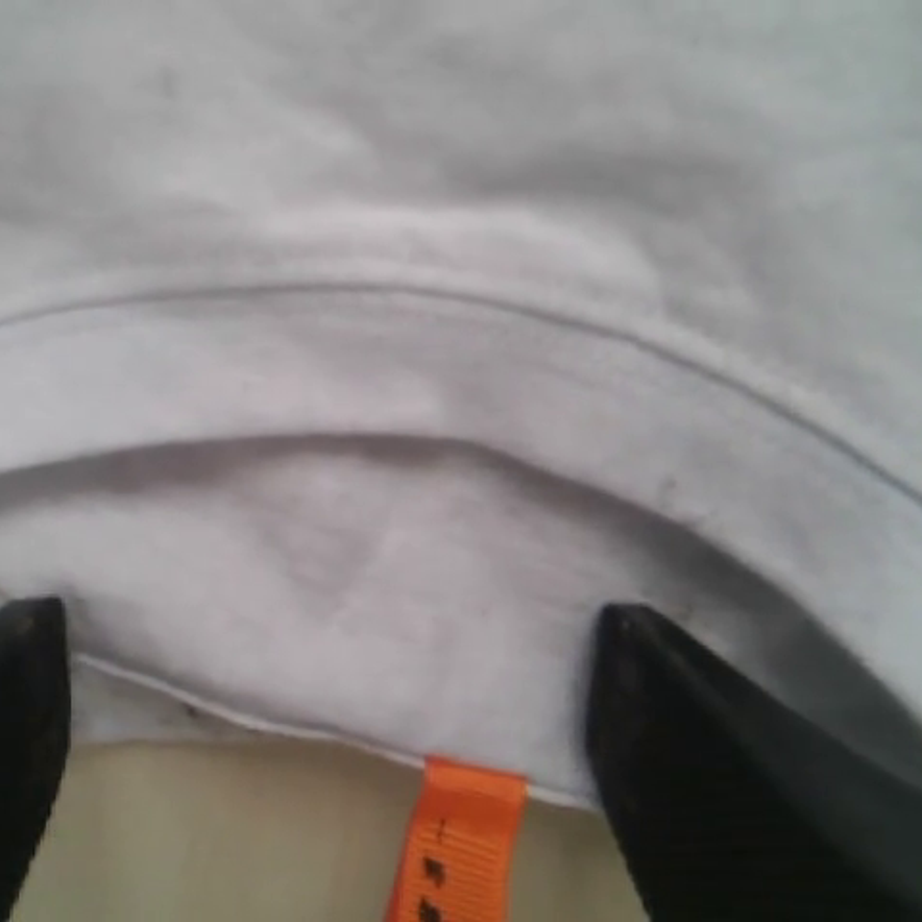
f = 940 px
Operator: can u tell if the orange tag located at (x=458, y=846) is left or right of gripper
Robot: right
